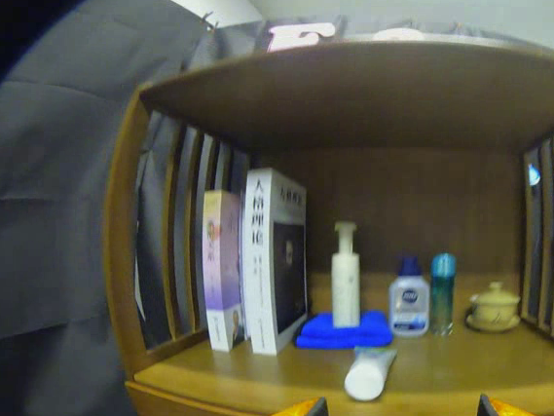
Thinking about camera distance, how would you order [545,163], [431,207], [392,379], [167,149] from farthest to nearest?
[167,149], [431,207], [545,163], [392,379]

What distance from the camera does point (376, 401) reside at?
23.3 centimetres

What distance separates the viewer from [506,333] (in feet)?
1.14

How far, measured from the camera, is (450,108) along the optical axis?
373 mm

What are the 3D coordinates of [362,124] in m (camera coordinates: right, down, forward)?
(0.121, -0.154, 0.478)

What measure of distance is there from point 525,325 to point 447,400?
299 millimetres

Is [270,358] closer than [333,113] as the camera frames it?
Yes

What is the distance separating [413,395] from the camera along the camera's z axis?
23.2 centimetres

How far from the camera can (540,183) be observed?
15.30 inches

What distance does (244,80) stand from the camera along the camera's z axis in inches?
14.09

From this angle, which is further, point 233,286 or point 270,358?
point 233,286

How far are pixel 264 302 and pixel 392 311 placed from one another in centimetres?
19.3

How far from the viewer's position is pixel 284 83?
365 millimetres

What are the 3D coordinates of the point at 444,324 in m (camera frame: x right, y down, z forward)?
(0.249, 0.203, 0.404)

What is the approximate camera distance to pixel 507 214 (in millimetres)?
472

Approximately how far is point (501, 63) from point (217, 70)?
299 mm

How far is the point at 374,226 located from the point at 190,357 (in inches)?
15.85

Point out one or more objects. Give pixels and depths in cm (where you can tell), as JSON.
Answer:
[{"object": "countertop", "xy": [451, 376], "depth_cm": 25.5}, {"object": "small lidded cup", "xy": [495, 307], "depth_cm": 37.3}, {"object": "folded blue cloth", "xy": [344, 331], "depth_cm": 39.9}, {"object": "white tube", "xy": [370, 373], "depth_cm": 23.8}, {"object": "white pump bottle", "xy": [345, 277], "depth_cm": 46.8}, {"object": "clear bottle", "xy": [409, 299]}]
